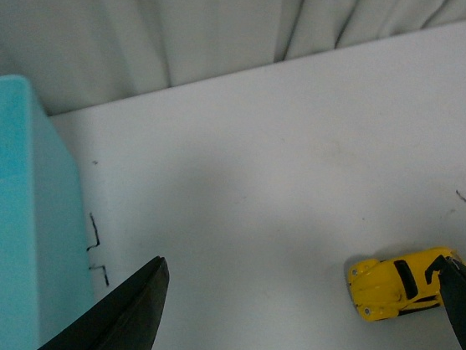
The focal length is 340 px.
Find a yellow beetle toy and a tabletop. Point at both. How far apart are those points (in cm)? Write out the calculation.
Yellow beetle toy: at (395, 287), depth ≈ 25.6 cm
Tabletop: at (276, 176), depth ≈ 34.1 cm
Difference across the image ≈ 12.6 cm
Depth difference = 34.1 − 25.6 = 8.5 cm
Distance = √(difference across the image² + depth difference²) = √(12.6² + 8.5²) = 15.2 cm
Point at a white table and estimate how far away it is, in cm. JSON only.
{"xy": [276, 151], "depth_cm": 35.7}
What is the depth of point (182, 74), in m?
0.376
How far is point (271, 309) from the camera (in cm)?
27.6
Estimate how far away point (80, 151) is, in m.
0.339
